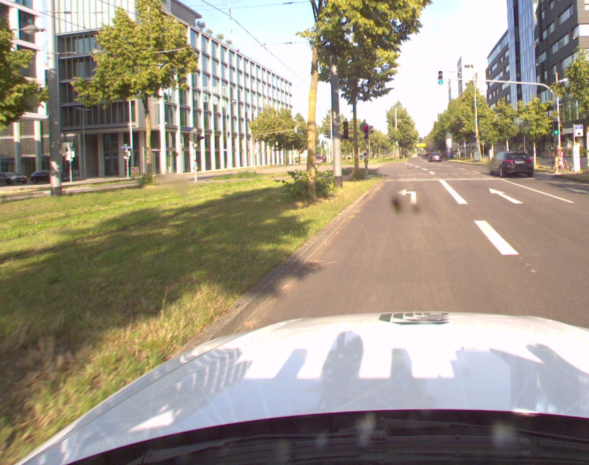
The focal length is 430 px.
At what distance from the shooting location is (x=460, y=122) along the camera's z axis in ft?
170

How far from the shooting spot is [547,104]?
26.2m

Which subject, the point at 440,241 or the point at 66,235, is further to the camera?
the point at 66,235

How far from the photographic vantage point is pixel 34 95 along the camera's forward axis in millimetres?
17324

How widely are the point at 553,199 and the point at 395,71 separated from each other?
10503 millimetres

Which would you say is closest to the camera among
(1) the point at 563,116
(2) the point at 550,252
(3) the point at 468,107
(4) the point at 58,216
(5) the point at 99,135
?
(2) the point at 550,252

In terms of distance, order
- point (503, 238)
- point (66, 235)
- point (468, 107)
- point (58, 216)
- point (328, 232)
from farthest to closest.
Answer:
point (468, 107)
point (58, 216)
point (66, 235)
point (328, 232)
point (503, 238)

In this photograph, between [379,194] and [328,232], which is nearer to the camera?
[328,232]

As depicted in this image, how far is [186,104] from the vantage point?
75.6 meters

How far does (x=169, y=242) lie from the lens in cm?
801

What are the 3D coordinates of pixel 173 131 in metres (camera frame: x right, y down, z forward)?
(-18.23, -16.06, 72.55)

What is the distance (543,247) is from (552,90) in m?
17.6

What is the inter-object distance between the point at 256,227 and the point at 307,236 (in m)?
1.77

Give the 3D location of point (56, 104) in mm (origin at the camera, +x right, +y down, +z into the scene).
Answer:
(-8936, -5091, 18948)

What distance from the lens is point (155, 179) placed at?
81.0ft

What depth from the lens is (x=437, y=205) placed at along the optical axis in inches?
445

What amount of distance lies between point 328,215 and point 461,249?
3576 mm

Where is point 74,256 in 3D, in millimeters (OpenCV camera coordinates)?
(-3230, 277, 7877)

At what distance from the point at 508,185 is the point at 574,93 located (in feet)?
23.4

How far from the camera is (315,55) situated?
1228cm

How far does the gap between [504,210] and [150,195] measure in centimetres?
1520

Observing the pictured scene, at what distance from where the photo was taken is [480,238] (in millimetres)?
6834
